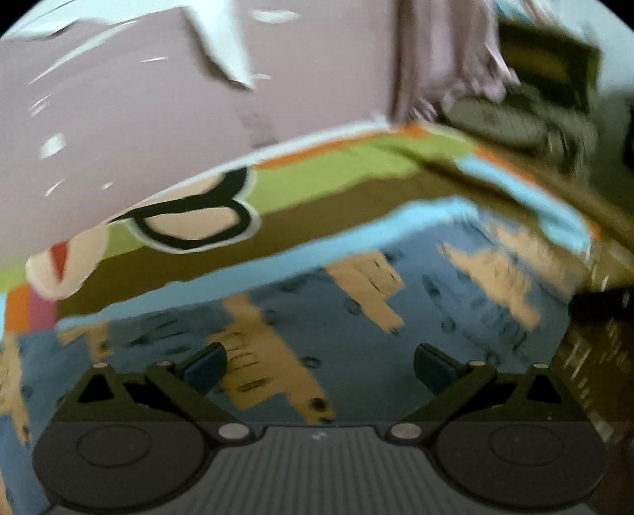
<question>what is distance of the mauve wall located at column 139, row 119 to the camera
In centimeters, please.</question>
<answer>I'd say 26.9 centimeters.</answer>
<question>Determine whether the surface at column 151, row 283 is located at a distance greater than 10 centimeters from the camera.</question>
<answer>yes</answer>
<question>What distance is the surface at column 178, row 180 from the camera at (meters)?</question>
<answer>0.349 meters from the camera.</answer>
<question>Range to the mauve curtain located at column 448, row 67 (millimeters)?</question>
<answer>Depth: 433 millimeters.</answer>
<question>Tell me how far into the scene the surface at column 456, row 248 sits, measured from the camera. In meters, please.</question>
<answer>Looks like 0.215 meters.</answer>
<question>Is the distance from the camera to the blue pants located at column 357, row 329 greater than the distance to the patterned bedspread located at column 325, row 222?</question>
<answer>no</answer>
